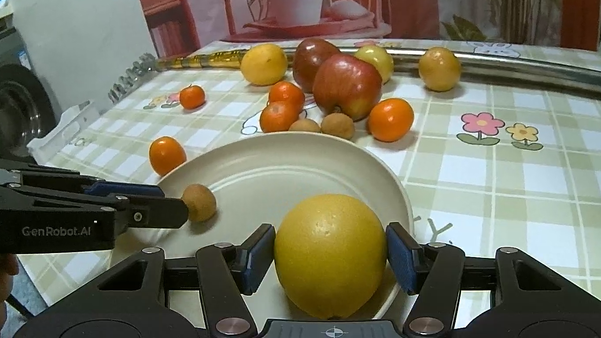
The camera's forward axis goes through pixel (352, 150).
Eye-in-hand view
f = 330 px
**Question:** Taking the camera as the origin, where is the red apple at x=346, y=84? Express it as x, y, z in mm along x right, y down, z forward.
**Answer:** (13, -61, 288)

